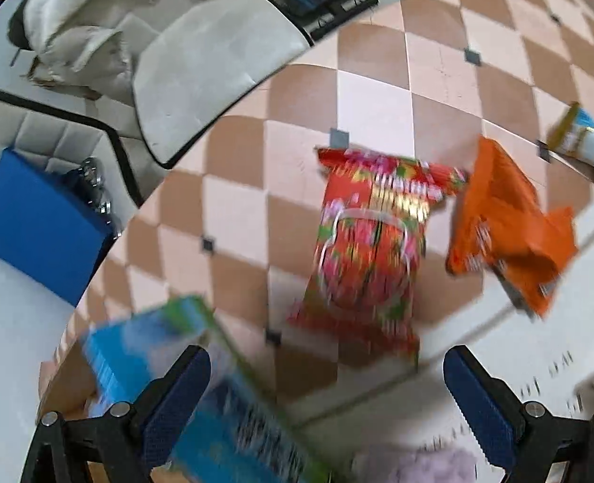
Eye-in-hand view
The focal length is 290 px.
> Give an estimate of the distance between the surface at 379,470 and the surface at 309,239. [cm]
About 18.4 centimeters
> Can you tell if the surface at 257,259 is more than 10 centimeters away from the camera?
Yes
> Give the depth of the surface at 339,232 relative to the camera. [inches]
About 6.0 inches
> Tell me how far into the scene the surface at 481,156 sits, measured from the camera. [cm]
About 12.6 centimeters
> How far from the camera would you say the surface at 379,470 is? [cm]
About 16.4 centimeters
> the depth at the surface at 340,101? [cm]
About 17.5 centimeters
